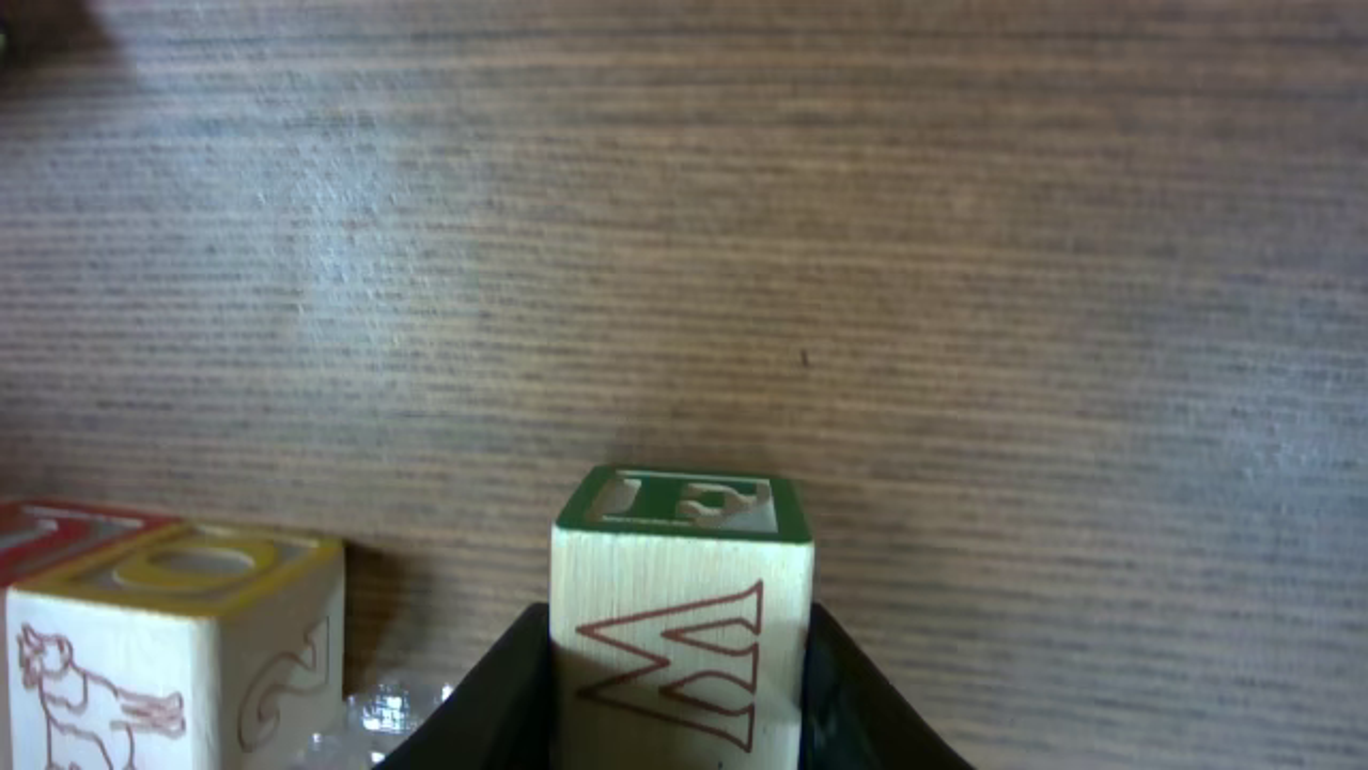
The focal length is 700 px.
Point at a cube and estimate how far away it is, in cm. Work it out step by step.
Position in the image: (680, 546)
Opposite edges: (552, 618), (806, 618)
Apparent size = 806 - 552 = 254 px
Actual size ~ 3.0 cm
Distance = focal length * actual size / apparent size = 700 * 3.0 / 254 = 8.3 cm
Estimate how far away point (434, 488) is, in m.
0.111
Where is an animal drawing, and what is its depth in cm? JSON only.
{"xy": [101, 715], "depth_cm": 8.8}
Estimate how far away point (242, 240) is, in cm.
11.0
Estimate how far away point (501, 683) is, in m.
0.069
